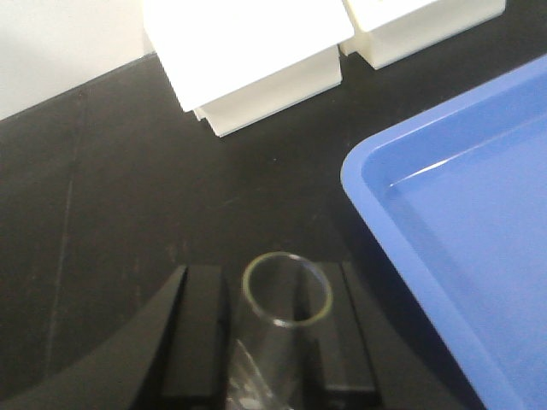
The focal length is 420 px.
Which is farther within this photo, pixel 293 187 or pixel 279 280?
pixel 293 187

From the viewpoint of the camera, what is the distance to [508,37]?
36.6 centimetres

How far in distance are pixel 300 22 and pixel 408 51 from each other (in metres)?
0.11

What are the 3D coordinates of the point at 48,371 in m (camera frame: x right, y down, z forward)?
(-0.146, 0.126, 0.287)

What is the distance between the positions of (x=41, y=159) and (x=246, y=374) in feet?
1.59

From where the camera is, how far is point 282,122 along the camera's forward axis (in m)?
0.39

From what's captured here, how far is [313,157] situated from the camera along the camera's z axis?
0.34m

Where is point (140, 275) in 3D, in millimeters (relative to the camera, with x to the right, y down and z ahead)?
(-93, 67, 319)

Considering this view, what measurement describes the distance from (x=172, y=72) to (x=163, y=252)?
14.9cm

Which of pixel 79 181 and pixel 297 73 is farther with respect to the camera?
pixel 79 181

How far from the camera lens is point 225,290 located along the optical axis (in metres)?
0.10

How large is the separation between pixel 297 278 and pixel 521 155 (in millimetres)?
245

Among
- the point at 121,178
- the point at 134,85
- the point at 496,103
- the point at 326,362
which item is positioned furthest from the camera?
the point at 134,85

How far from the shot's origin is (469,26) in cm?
39.1

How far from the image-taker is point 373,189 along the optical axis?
0.28 meters

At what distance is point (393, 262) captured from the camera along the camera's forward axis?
219 mm

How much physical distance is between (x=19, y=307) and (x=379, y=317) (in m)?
0.34

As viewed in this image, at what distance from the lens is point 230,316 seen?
100 mm

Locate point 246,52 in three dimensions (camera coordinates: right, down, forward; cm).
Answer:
(-1.5, -11.2, 35.2)

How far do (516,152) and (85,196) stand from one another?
1.210 ft

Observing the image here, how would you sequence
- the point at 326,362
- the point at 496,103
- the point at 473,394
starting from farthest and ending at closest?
the point at 496,103 > the point at 473,394 > the point at 326,362

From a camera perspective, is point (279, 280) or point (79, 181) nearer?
point (279, 280)

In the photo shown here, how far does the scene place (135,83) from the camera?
0.55m
